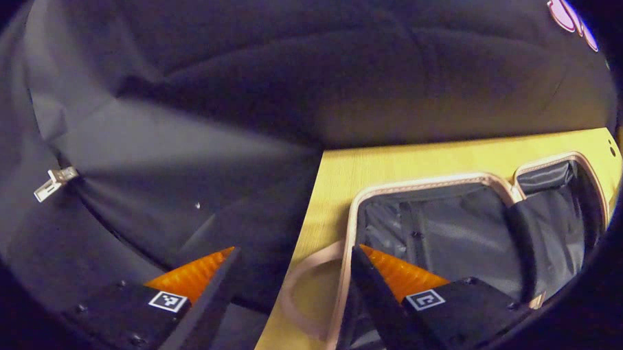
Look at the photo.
distance from the black cloth wall at 242,73 to the pink suitcase at 441,182 is roughly 0.32 meters
In this image, the depth of the black cloth wall at 242,73 is roughly 0.26 meters.
The spot at 380,271 lies at a distance from the spot at 193,151 of about 0.37 meters.
Comparing how far the spot at 214,307 and the pink suitcase at 441,182 are from the camera, the nearer is the spot at 214,307.
The spot at 402,230 and the spot at 214,307 are 0.24 meters apart.
Measured from the camera, the closer of the spot at 380,271 and the spot at 332,157 is the spot at 380,271.
